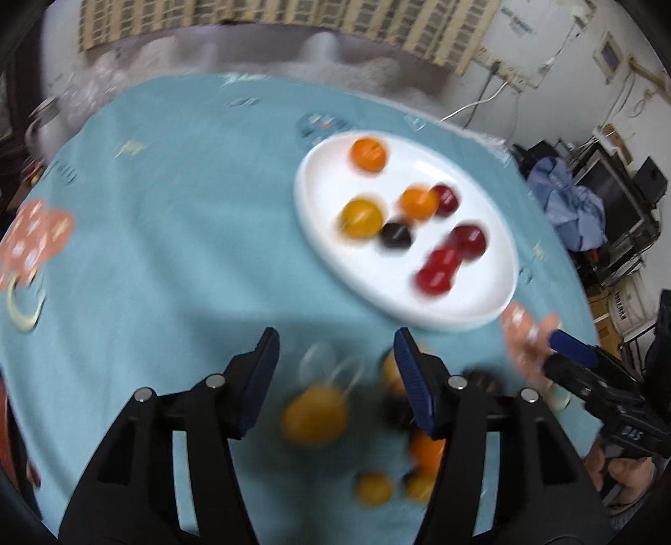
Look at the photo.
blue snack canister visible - no
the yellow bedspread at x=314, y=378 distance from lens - not in frame
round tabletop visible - yes
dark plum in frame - yes
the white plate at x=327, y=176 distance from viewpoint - 0.26 m
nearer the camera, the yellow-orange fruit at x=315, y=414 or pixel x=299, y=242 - the yellow-orange fruit at x=315, y=414
